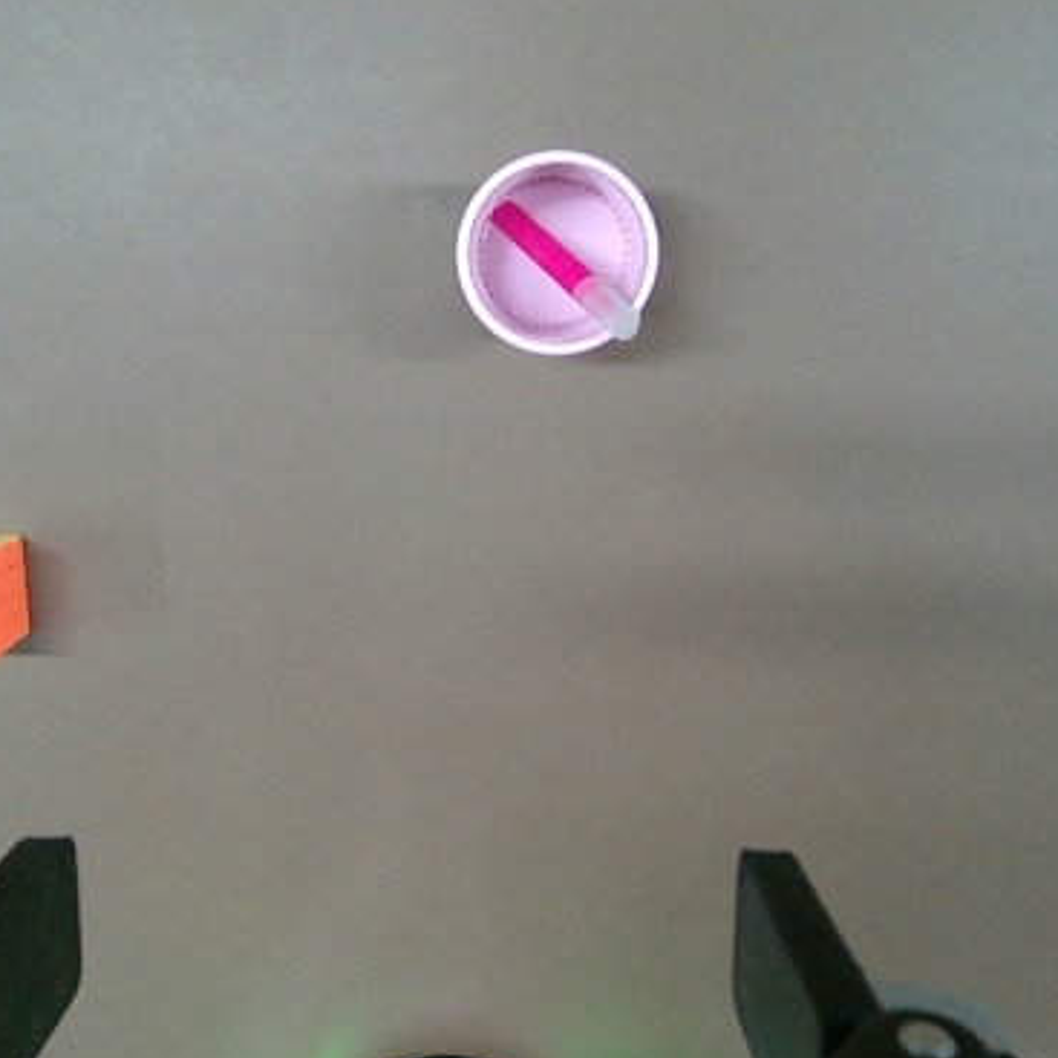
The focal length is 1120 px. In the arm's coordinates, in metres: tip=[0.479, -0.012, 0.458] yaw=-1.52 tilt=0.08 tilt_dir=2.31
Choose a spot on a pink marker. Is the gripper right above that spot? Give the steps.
Pink marker: pixel (575, 278)
Where the gripper would land: (514, 478)
Gap right in the image: about 0.032 m
Gap up in the image: about 0.106 m
Image right, in the arm's axes = (cos(yaw), sin(yaw)) = (cos(-1.52), sin(-1.52)) = (0.051, -0.999)
Image up, in the arm's axes = (-sin(yaw), cos(yaw)) = (0.999, 0.051)
Move = gap right * image right + gap up * image up = 0.032 * (0.051, -0.999) + 0.106 * (0.999, 0.051) = (0.108, -0.027) m
New position = tip + move = (0.479, -0.012) + (0.108, -0.027) = (0.587, -0.039) m
Distance to move = sqrt(0.108^2 + (-0.027)^2) = 0.111 m
Lined up (within 0.02 m)? 0.111 >= 0.02, so no
